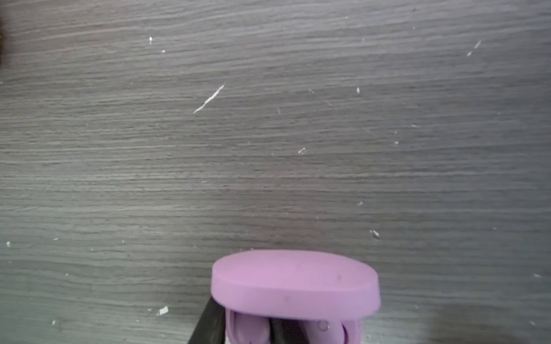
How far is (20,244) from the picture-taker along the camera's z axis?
0.12m

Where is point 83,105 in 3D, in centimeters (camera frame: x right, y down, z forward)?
(-12.7, -4.1, 12.9)

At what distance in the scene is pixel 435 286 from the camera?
0.11m

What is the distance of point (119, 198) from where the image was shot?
0.12m

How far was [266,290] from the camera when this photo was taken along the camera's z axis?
0.220ft

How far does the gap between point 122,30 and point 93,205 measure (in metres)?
0.11

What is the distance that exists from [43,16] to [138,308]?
201mm

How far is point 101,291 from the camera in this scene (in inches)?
4.60

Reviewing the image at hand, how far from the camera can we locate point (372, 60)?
12.6 centimetres

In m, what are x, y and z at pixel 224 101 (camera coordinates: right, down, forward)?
(-0.031, -0.039, 0.126)

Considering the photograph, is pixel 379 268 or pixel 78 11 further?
pixel 78 11

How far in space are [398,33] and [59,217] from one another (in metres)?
0.23

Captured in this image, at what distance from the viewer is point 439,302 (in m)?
0.11

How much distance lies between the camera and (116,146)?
0.411ft

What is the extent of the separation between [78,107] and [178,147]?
0.08 metres
